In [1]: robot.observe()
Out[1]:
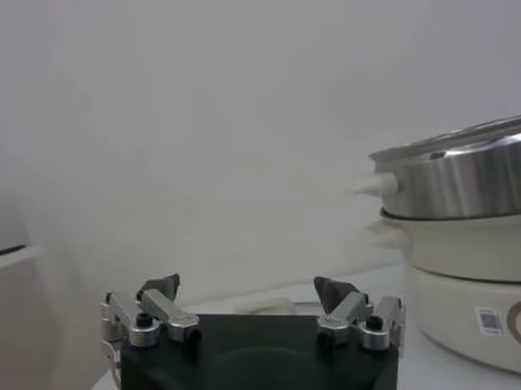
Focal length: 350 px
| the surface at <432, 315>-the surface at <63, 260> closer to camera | The surface at <432, 315> |
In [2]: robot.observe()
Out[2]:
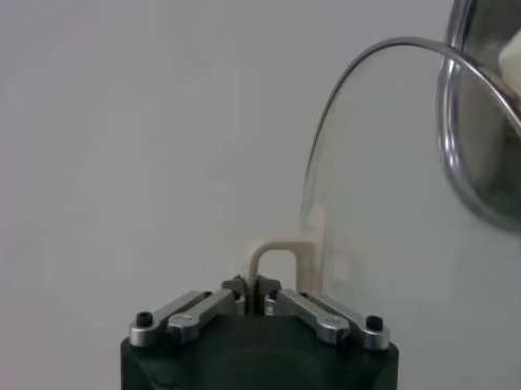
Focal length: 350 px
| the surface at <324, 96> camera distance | 47.0 cm |
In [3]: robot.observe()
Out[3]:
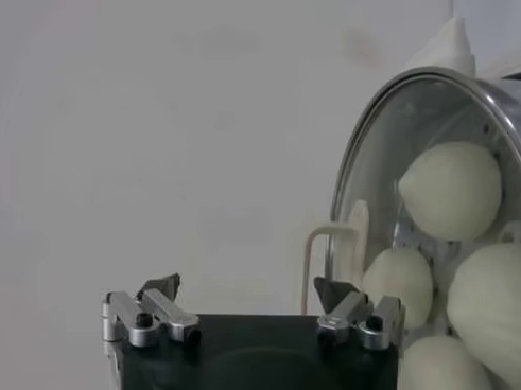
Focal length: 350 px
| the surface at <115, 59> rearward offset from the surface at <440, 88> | 26.0 cm |
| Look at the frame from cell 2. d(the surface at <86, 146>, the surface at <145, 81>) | 12.6 cm |
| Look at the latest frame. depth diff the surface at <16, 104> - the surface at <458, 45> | 26.0 cm |
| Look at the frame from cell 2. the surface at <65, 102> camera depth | 47.6 cm |
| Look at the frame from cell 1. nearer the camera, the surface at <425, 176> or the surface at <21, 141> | The surface at <425, 176> |
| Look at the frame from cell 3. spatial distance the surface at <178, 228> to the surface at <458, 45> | 40.2 cm |
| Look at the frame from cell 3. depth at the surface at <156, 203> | 50.8 cm |
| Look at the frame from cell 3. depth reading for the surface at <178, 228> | 51.1 cm |
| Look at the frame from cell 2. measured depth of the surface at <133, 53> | 47.0 cm |
